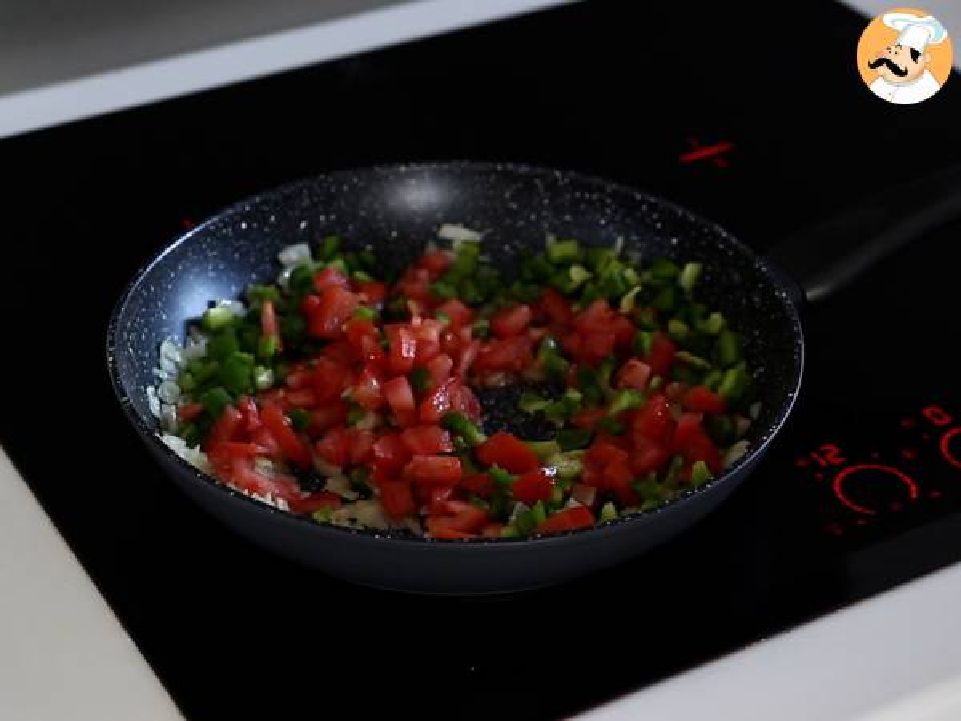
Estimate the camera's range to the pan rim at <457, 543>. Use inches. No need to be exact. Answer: 34 inches.
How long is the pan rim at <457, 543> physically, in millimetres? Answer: 255 millimetres.
